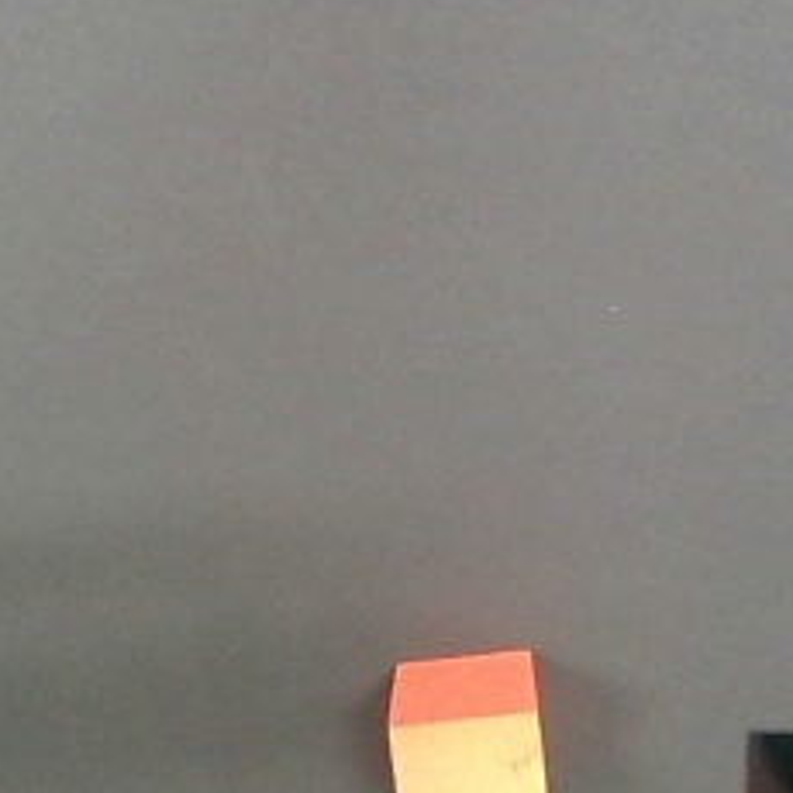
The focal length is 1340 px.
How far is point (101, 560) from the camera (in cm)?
59.5
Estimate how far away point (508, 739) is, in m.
0.541
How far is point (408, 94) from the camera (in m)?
0.555
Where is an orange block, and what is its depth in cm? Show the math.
Position in the image: (463, 715)
Edge pixels: (395, 768), (543, 751)
Span in pixels = √((543 - 395)² + (768 - 751)²) = 149 px
Real span ≈ 6.0 cm
Distance from the camera = focal length · real span / span in pixels = 1340 · 6.0 / 149 = 54.0 cm
